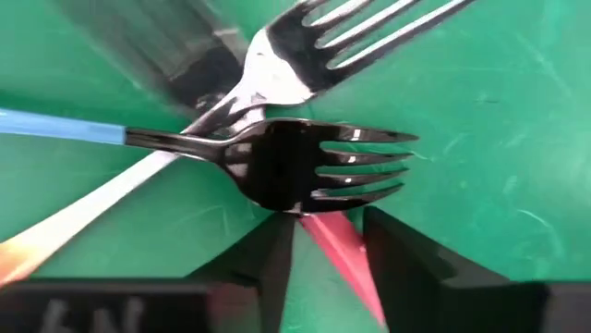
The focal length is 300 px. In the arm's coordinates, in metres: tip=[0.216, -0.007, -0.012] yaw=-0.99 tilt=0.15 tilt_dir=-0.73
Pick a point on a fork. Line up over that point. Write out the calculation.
Fork: pixel (290, 73)
Going straight down, the gripper lands at: (328, 218)
Offset right in the image: about -0.015 m
Offset up in the image: about 0.050 m
Image right, in the arm's axes = (cos(yaw), sin(yaw)) = (cos(-0.99), sin(-0.99)) = (0.549, -0.836)
Image up, in the arm's axes = (-sin(yaw), cos(yaw)) = (0.836, 0.549)
Move = offset right * image right + offset up * image up = -0.015 * (0.549, -0.836) + 0.050 * (0.836, 0.549) = (0.034, 0.040) m
New position = tip + move = (0.216, -0.007) + (0.034, 0.040) = (0.250, 0.033) m
Distance to move = sqrt(0.034^2 + 0.040^2) = 0.052 m
Lined up before the move (within 0.02 m)? 0.052 >= 0.02, so no
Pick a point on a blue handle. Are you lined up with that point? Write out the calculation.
Blue handle: pixel (19, 123)
Going straight down, the gripper lands at: (328, 218)
Offset right in the image: about -0.082 m
Offset up in the image: about 0.039 m
Image right, in the arm's axes = (cos(yaw), sin(yaw)) = (cos(-0.99), sin(-0.99)) = (0.549, -0.836)
Image up, in the arm's axes = (-sin(yaw), cos(yaw)) = (0.836, 0.549)
Move = offset right * image right + offset up * image up = -0.082 * (0.549, -0.836) + 0.039 * (0.836, 0.549) = (-0.012, 0.090) m
New position = tip + move = (0.216, -0.007) + (-0.012, 0.090) = (0.204, 0.083) m
Distance to move = sqrt((-0.012)^2 + 0.090^2) = 0.091 m
Lined up (within 0.02 m)? 0.091 >= 0.02, so no
